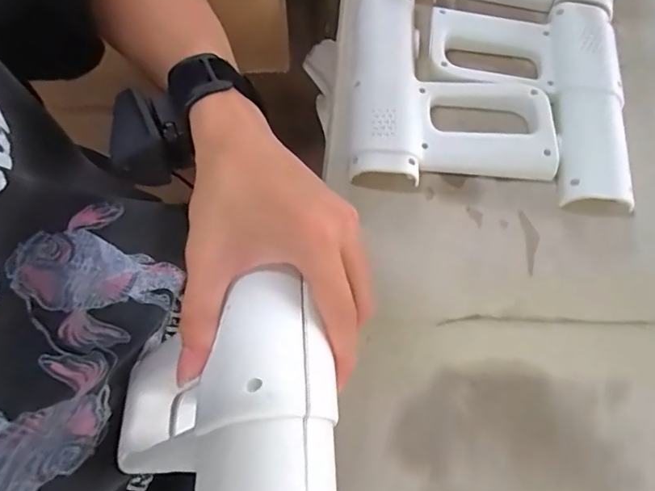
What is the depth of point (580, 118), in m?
0.427
